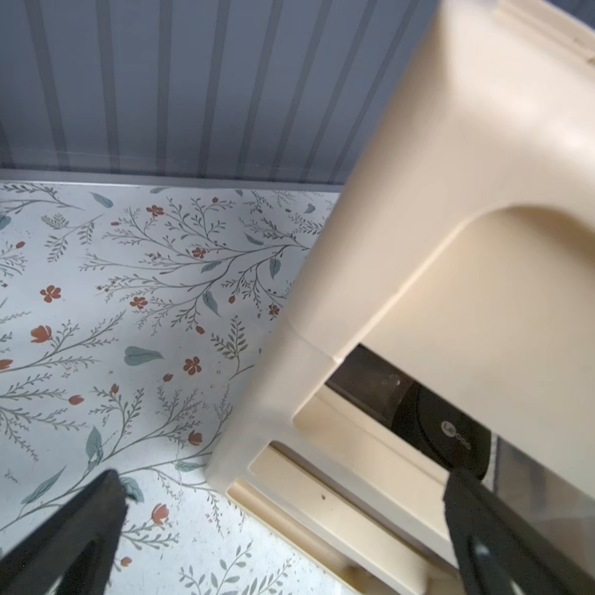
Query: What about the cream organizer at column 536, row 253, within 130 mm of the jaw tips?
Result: yes
